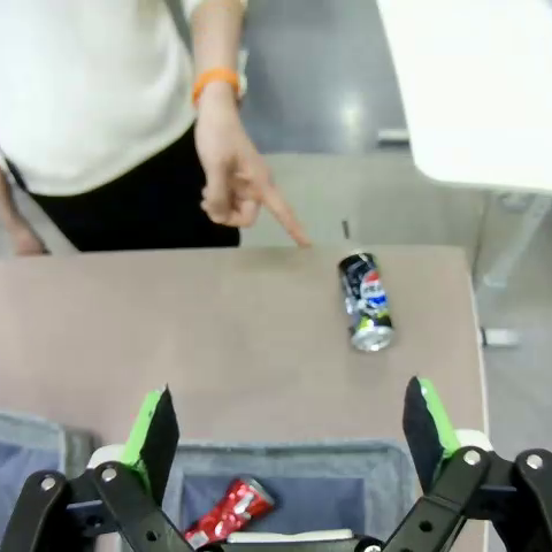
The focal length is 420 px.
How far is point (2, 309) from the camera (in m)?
0.604
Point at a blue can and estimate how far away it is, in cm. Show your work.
Pixel: (366, 301)
Edges: (356, 253), (376, 351)
Apparent size = √((376 - 356)² + (351 - 253)²) = 100 px
True size ≈ 12.1 cm
Distance from the camera = focal length · true size / apparent size = 420 · 12.1 / 100 = 50.8 cm
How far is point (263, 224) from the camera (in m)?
1.720
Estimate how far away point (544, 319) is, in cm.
133.7
